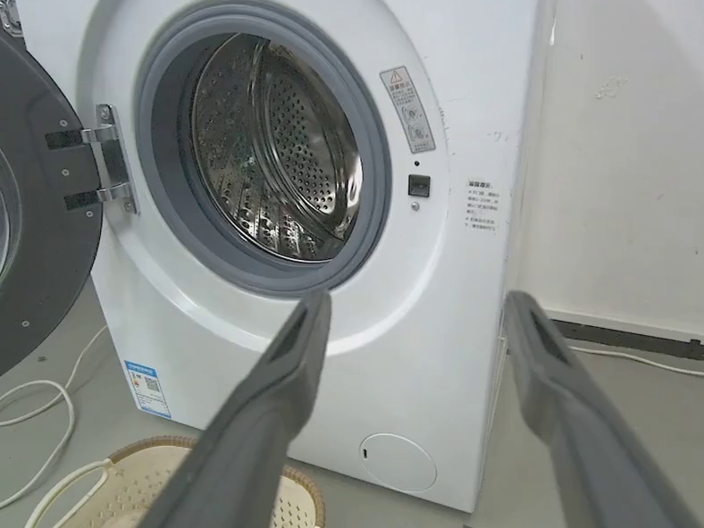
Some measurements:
How far away does the spot at (429,379) sit from the point where this was shot?
about 507 mm

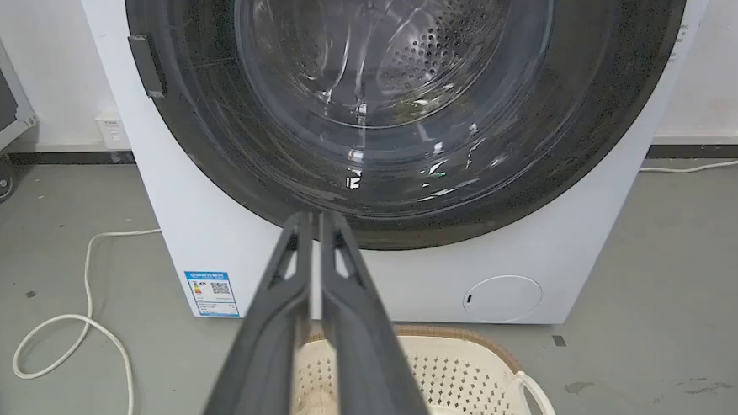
How far away does the spot at (631,169) sit from the point where this was shot?
about 498 mm

